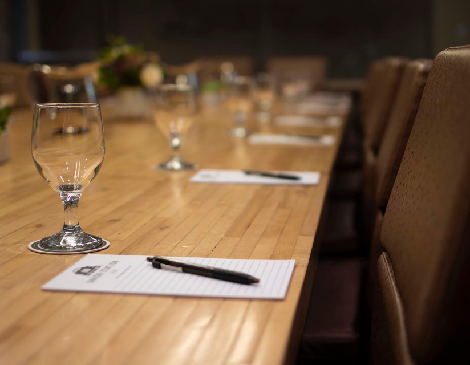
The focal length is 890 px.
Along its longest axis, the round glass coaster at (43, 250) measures 0.086 m.
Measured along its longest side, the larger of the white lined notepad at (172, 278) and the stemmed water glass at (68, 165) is the white lined notepad.
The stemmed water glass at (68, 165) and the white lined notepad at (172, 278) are 0.174 m apart.
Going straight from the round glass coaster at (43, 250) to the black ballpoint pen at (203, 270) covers 0.192 m.
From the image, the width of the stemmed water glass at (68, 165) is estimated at 0.069 m.
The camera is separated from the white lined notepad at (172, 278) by 0.848 m.
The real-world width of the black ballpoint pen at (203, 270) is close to 0.009 m.
